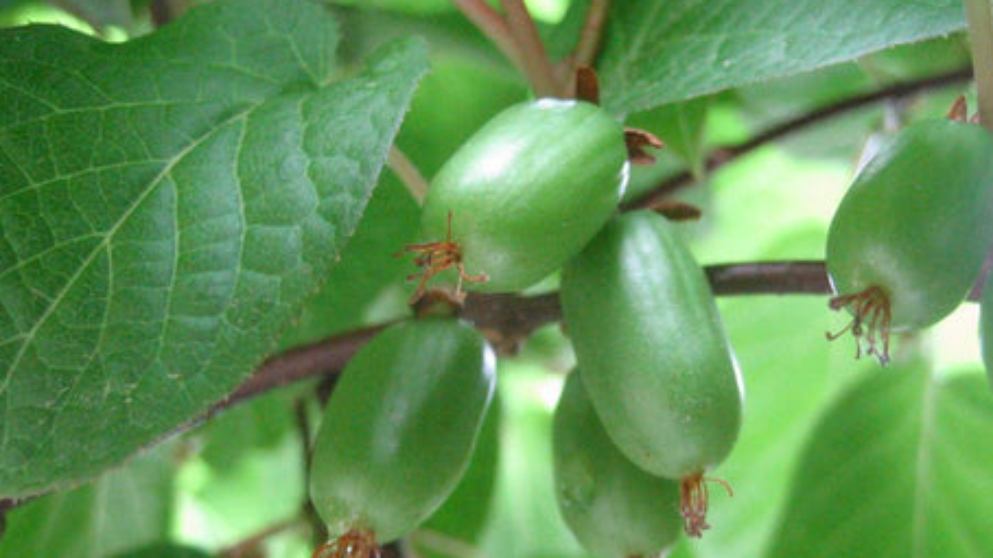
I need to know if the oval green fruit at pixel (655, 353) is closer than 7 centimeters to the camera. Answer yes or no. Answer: no
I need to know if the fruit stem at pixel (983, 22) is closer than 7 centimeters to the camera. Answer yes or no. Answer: no
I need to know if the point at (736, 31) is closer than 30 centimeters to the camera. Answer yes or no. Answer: yes
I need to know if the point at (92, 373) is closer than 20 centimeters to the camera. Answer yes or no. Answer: yes
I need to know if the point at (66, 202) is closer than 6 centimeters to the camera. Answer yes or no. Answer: no
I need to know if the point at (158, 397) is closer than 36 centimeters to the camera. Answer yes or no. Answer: yes
